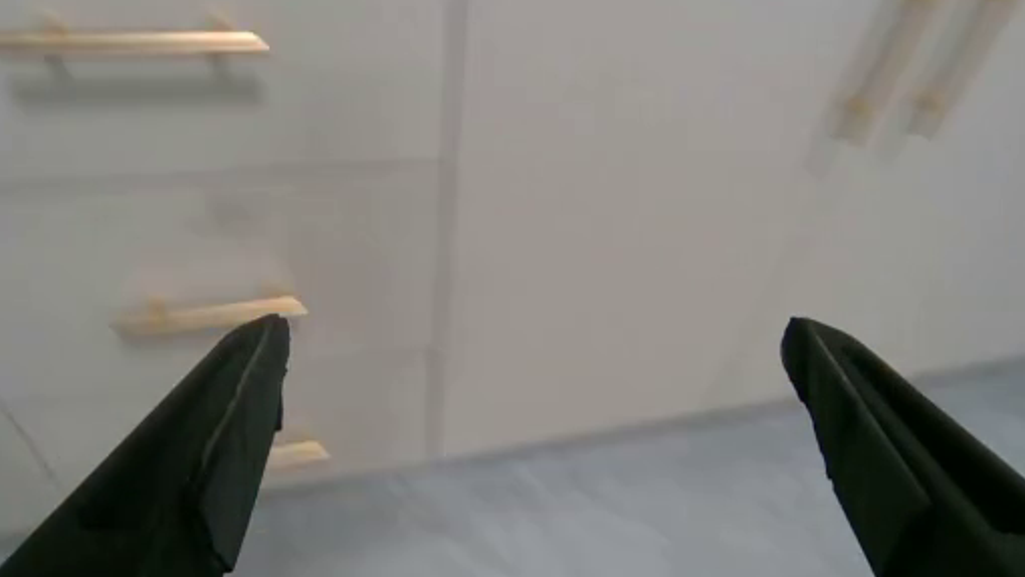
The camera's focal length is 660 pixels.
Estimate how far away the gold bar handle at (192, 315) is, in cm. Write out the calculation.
Actual size ≈ 16.5 cm
Edge pixels: (113, 323), (303, 304)
Apparent size = √((303 − 113)² + (323 − 304)²) = 191 px
Depth = focal length × actual size ÷ apparent size = 660 × 16.5 ÷ 191 = 57.0 cm
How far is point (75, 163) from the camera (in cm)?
47.3
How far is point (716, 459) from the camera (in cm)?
102.6
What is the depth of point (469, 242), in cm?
64.7
